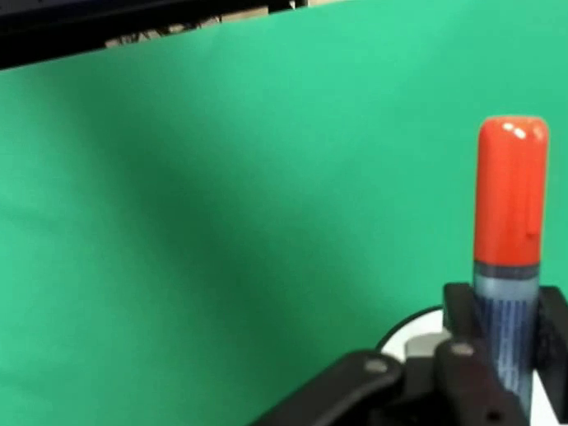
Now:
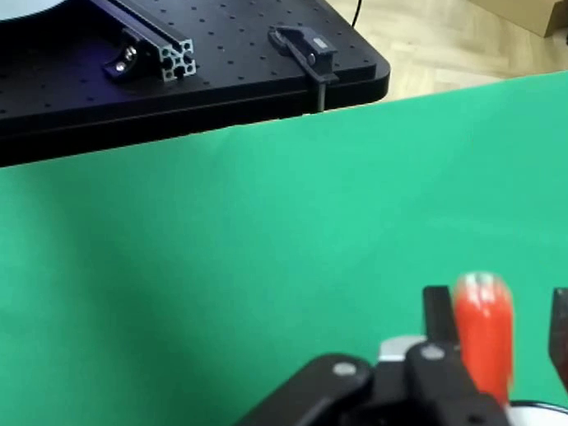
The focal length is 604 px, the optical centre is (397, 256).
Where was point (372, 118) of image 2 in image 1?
[357, 12]
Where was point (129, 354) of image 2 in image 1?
[147, 252]
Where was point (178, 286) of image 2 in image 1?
[182, 189]
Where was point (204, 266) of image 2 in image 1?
[204, 170]
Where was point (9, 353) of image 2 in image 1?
[44, 250]
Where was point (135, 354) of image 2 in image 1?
[152, 252]
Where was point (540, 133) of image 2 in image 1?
[519, 32]
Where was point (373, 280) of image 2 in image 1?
[355, 185]
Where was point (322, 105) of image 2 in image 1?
out of view
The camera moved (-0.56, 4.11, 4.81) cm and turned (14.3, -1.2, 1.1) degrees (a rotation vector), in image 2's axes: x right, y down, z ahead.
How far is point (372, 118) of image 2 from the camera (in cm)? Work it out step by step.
Same point in image 1: (357, 12)
Lens distortion: small
Without the rotation = (357, 12) rotated by (-14.3, 1.2, -1.1) degrees = (369, 175)
Shift in y = 175 − 118 = 57 px
Pixels from centre = 175 − 256 = -81 px
Depth = (focal length × move down − pixels from centre × move ahead) / shift = (604 × 4.11 − (-81) × 4.81) / 57 = (2482.44 − (-389.61)) / 57 = 2872.05 / 57 = 50.4 cm
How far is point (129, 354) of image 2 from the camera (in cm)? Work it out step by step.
Same point in image 1: (147, 252)
Lens distortion: small
Without the rotation = (147, 252) rotated by (-14.3, 1.2, -1.1) degrees = (156, 410)
Shift in y = 410 − 354 = 56 px
Pixels from centre = 410 − 256 = 154 px
Depth = (focal length × move down − pixels from centre × move ahead) / shift = (604 × 4.11 − 154 × 4.81) / 56 = (2482.44 − 740.74) / 56 = 1741.7 / 56 = 31.1 cm
